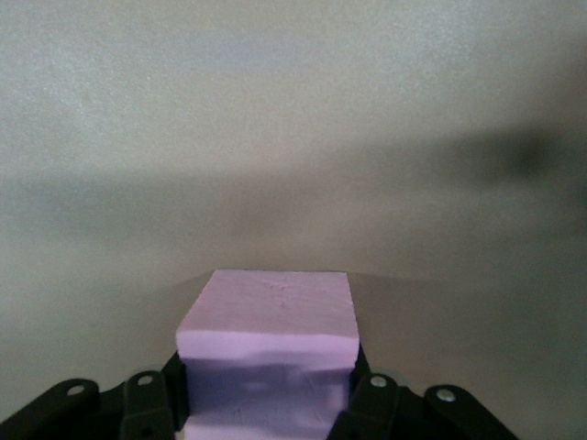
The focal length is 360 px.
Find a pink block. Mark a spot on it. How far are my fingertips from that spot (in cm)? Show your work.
Where the fingertips would meet: at (274, 358), depth: about 16.4 cm
Pink block: at (268, 339), depth: about 11.9 cm
Ahead = object depth - fingertip depth = 11.9 - 16.4 = -4.5 cm
Right of the fingertips: about 0.1 cm
Down from the fingertips: about -2.4 cm
Total distance = sqrt(ahead^2 + right^2 + down^2) = sqrt((-4.5)^2 + 0.1^2 + (-2.4)^2) = 5.1 cm
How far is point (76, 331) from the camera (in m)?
0.185
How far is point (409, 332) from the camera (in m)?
0.180
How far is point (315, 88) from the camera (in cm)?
15.0
